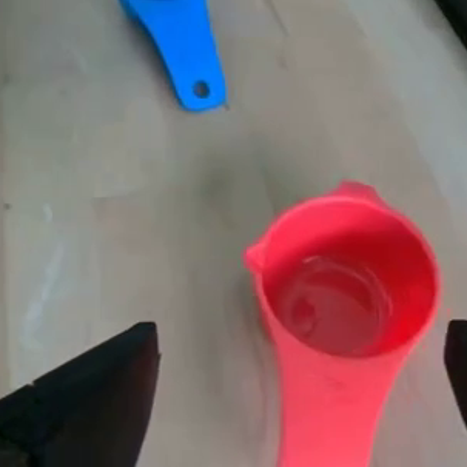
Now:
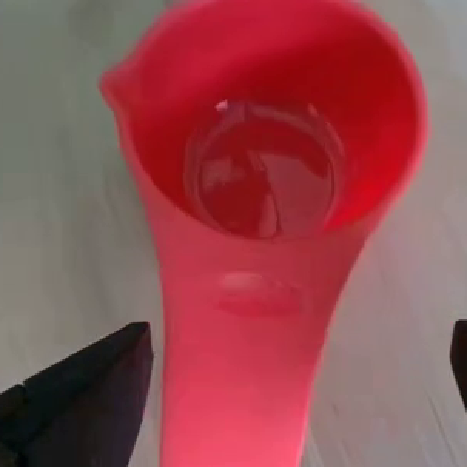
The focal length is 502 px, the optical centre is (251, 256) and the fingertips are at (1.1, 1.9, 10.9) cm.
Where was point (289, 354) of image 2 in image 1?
[355, 428]
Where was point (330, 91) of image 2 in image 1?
[378, 261]
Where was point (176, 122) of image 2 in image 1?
[278, 271]
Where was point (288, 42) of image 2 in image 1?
[353, 228]
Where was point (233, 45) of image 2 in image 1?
[319, 228]
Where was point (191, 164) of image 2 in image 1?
[284, 296]
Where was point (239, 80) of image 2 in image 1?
[320, 247]
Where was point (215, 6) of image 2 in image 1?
[313, 210]
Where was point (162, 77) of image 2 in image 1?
[277, 248]
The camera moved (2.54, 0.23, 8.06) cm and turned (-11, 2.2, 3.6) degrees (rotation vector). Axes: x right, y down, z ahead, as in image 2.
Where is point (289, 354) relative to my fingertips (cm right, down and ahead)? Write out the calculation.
Same point in image 1: (355, 428)
Lens distortion: small
With the camera's turn undone = (355, 428) rotated by (11, -2.2, -3.6) degrees = (338, 319)
Parallax in x = 338 - 289 = 49 px
Pixels from centre = 338 - 251 = 87 px
Depth = (focal length * move right - pixels from centre * move ahead) / parallax = (502 * 2.54 - 87 * 8.06) / 49 = (1275.08 - 701.22) / 49 = 573.86 / 49 = 11.7 cm
Right of the camera = (x - centre x) * depth / focal length = (289 - 251) * 11.7 / 502 = 0.9 cm
Down from the camera = (y - centre y) * depth / focal length = (354 - 256) * 11.7 / 502 = 2.3 cm
From the fingertips = (right, down, depth) - fingertips = (0.9, 2.3, 11.7) - (1.1, 1.9, 10.9) = (-0.2, 0.4, 0.8) cm
Between the fingers? maybe
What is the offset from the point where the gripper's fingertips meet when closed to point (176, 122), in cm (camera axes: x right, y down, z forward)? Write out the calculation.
Same point in image 1: (278, 271)
Lens distortion: small
With the camera's turn undone = (278, 271) rotated by (11, -2.2, -3.6) degrees = (257, 173)
Parallax in x = 257 - 176 = 81 px
Pixels from centre = 257 - 251 = 6 px
Depth = (focal length * move right - pixels from centre * move ahead) / parallax = (502 * 2.54 - 6 * 8.06) / 81 = (1275.08 - 48.36) / 81 = 1226.72 / 81 = 15.1 cm
Right of the camera = (x - centre x) * depth / focal length = (176 - 251) * 15.1 / 502 = -2.3 cm
Down from the camera = (y - centre y) * depth / focal length = (122 - 256) * 15.1 / 502 = -4.0 cm
From the fingertips = (right, down, depth) - fingertips = (-2.3, -4.0, 15.1) - (1.1, 1.9, 10.9) = (-3.4, -5.9, 4.2) cm
Between the fingers? no
